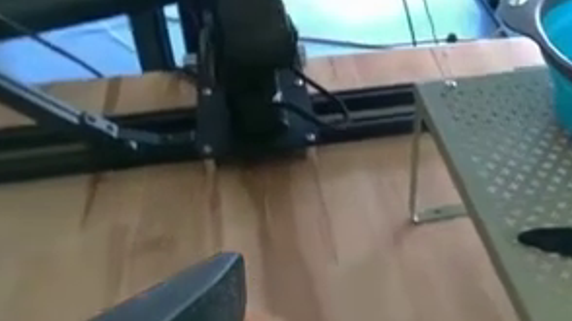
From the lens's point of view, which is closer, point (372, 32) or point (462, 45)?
point (462, 45)

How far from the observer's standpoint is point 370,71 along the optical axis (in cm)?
80.8

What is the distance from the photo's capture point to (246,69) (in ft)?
2.080

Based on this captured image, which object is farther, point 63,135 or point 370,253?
point 63,135

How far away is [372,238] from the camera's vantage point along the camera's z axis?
0.594 metres

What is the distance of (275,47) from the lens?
617mm

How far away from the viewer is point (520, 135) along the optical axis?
44.9 cm

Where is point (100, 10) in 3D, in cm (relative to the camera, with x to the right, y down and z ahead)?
(-24.6, -20.4, 91.5)

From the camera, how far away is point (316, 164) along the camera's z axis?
0.685 meters

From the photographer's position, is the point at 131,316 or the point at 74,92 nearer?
the point at 131,316

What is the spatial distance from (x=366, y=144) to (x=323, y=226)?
0.133m

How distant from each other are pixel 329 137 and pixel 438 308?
0.252 meters

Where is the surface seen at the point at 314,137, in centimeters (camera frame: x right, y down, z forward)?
(3.3, -2.5, 69.1)

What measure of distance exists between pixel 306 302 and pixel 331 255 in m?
0.057

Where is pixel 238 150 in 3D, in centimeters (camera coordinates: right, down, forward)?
(-4.7, -1.0, 68.2)

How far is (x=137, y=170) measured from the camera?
0.700 metres

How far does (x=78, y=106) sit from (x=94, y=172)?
0.414 feet

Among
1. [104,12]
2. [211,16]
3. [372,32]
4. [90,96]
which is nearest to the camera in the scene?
[211,16]

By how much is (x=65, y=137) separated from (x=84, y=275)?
0.622 ft

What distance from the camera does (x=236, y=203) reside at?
0.647 m

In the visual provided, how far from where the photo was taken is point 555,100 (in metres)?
0.436

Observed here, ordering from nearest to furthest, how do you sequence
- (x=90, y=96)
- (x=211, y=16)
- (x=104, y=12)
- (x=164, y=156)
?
(x=211, y=16), (x=164, y=156), (x=90, y=96), (x=104, y=12)

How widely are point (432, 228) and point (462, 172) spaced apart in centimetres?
18.1
